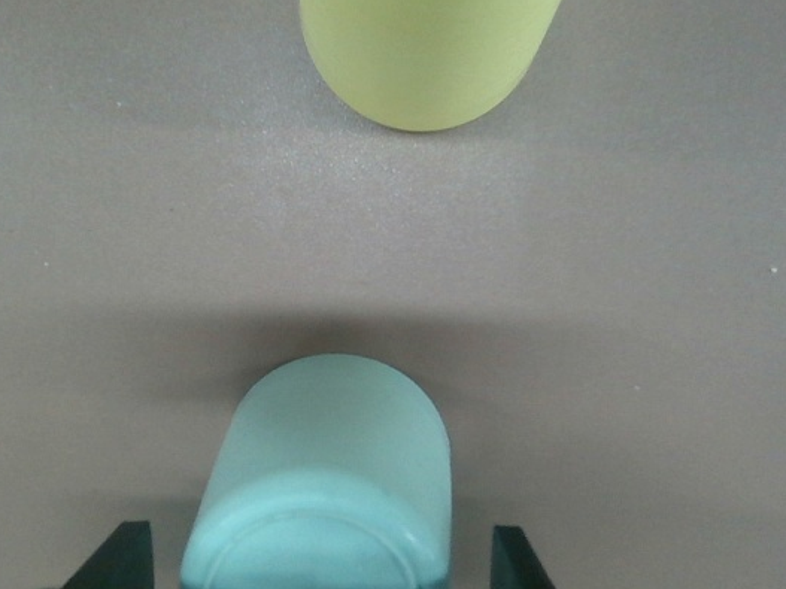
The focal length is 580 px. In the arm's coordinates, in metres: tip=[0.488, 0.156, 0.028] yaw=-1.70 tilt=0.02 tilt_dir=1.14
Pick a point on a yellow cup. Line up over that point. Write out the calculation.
Yellow cup: pixel (419, 48)
Spot straight below the gripper: (328, 540)
Gap right in the image ≈ 0.024 m
Gap up in the image ≈ 0.125 m
Image right, in the arm's axes = (cos(yaw), sin(yaw)) = (cos(-1.70), sin(-1.70)) = (-0.129, -0.992)
Image up, in the arm's axes = (-sin(yaw), cos(yaw)) = (0.992, -0.129)
Move = gap right × image right + gap up × image up = 0.024 × (-0.129, -0.992) + 0.125 × (0.992, -0.129) = (0.121, -0.040) m
Target = tip + move = (0.488, 0.156) + (0.121, -0.040) = (0.609, 0.116) m
Length of the move = √(0.121² + (-0.040)²) = 0.127 m
Lined up before the move (within 0.02 m)? 0.127 ≥ 0.02, so no
